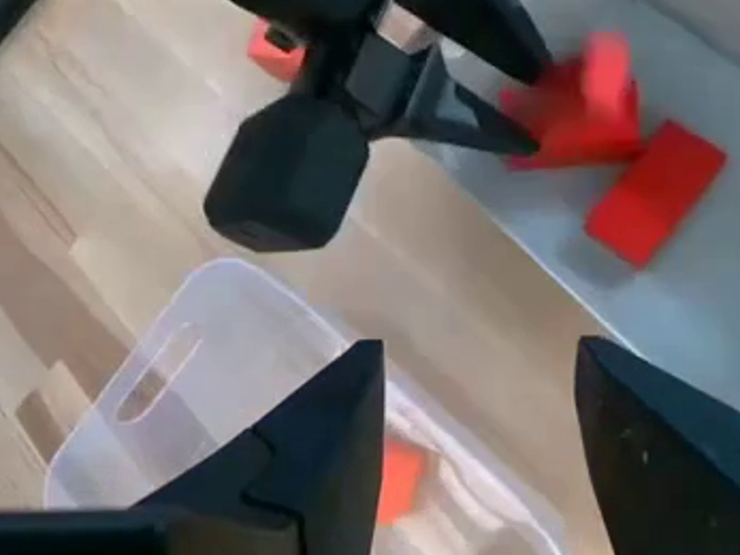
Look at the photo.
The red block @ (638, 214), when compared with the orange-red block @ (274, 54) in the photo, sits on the right.
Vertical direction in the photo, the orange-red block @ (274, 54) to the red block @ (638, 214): down.
